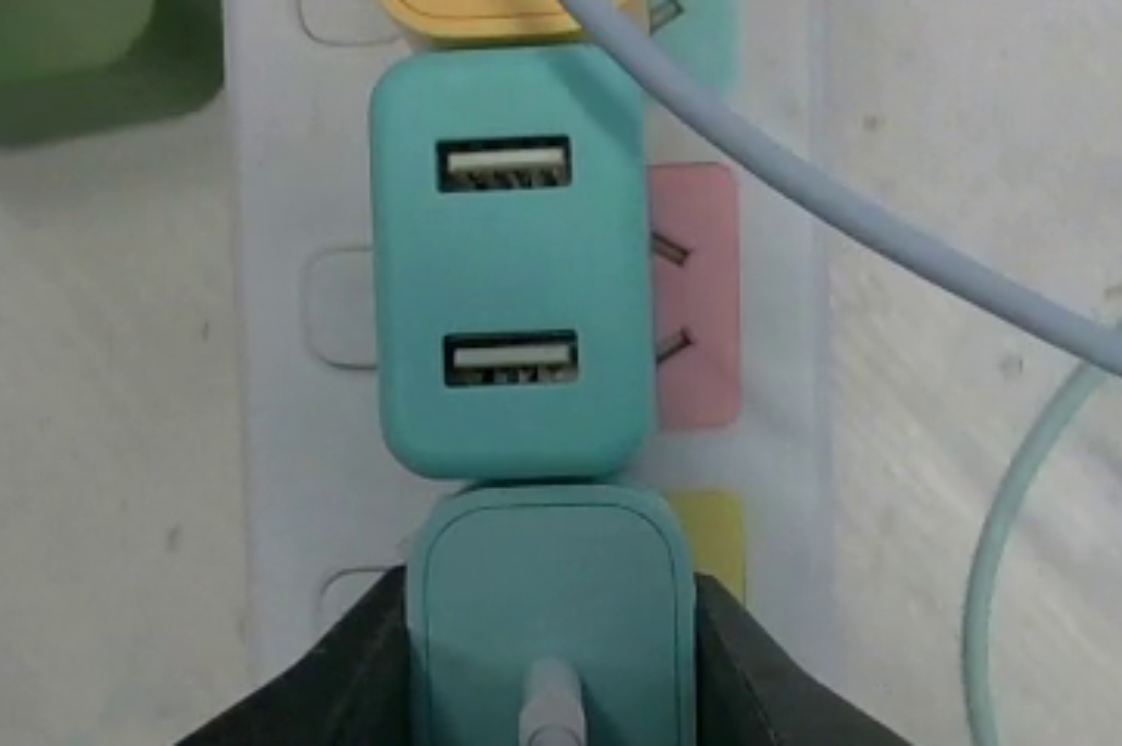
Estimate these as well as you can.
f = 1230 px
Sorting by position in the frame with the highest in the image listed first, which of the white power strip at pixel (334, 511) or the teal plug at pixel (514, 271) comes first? the teal plug
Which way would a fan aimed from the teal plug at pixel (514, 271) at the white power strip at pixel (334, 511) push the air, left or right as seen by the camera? left
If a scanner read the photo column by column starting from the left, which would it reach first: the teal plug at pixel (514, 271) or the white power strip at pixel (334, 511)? the white power strip
